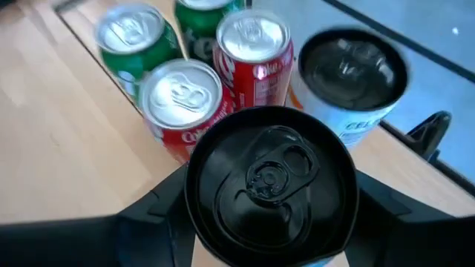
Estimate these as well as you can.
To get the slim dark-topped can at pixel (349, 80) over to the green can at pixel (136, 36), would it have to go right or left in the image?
Left

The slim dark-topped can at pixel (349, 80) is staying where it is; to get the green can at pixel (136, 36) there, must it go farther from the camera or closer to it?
Closer

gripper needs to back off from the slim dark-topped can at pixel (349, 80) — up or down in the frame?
Down

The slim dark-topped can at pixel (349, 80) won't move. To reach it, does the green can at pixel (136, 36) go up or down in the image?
Down

